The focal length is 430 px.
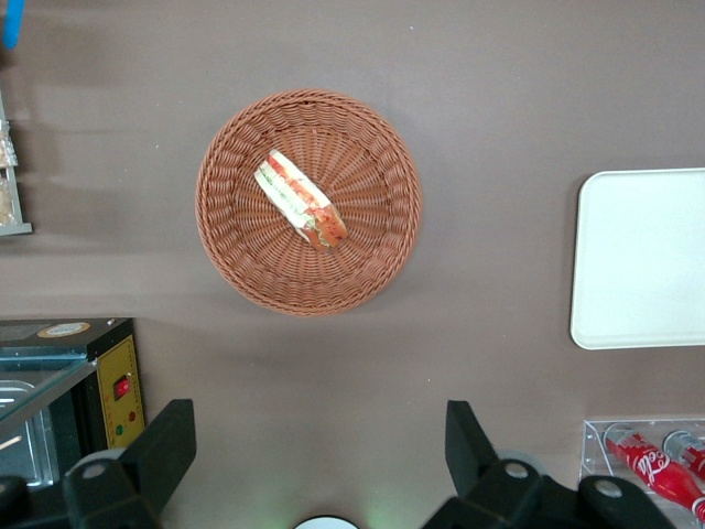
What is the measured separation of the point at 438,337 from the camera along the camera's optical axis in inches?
25.56

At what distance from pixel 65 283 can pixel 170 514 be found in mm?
410

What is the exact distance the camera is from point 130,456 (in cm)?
11.3

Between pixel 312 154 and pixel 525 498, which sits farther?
pixel 312 154

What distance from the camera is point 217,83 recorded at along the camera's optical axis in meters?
0.577

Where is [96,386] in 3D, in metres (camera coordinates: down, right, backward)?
(0.146, -0.327, -0.536)

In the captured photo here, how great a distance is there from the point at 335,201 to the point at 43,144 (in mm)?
413

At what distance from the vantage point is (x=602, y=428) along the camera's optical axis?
0.675 meters

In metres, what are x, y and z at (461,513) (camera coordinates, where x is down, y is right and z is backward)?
(0.048, 0.021, -0.084)

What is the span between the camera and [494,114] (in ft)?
1.932

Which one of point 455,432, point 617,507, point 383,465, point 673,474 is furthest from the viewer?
point 383,465

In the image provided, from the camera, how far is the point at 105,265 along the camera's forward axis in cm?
62.2

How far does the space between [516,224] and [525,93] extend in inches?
7.08

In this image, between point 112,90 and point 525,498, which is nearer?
point 525,498

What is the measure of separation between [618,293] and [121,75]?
0.773 metres

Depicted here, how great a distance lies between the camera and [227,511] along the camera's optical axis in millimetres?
703

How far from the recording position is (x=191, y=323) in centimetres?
64.1

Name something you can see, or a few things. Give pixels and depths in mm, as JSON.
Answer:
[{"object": "round brown wicker basket", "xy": [232, 254], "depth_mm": 589}, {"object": "cream rectangular tray", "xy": [646, 258], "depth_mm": 628}, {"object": "sandwich", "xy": [300, 200], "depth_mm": 502}]
